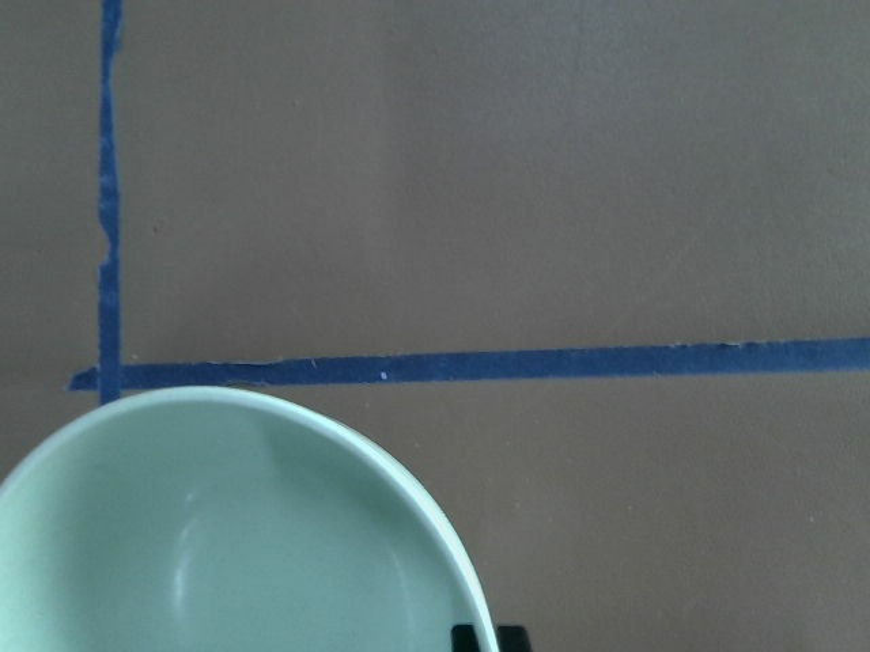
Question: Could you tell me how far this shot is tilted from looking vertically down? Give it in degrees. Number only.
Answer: 12

